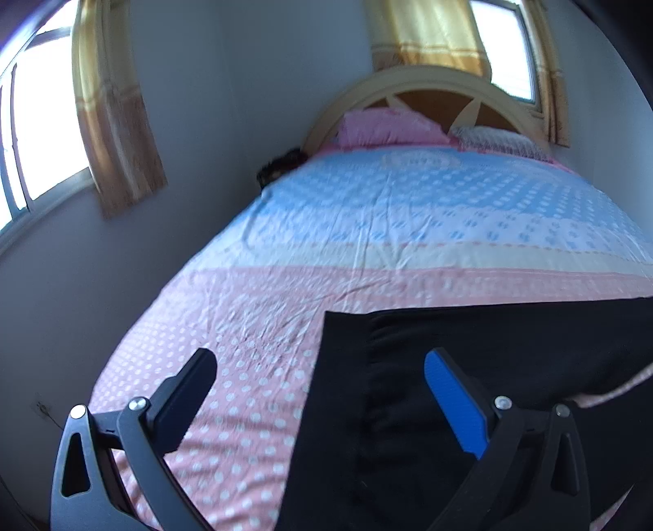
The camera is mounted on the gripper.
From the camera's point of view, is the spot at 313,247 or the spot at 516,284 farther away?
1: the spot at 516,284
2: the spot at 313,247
2
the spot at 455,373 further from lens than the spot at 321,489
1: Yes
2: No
2
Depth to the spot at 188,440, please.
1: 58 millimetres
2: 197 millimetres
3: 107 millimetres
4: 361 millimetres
2
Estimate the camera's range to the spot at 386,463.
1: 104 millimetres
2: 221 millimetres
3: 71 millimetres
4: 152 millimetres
4
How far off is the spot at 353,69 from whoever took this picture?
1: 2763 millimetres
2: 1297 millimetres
2
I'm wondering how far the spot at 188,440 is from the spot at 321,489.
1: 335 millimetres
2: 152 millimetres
2
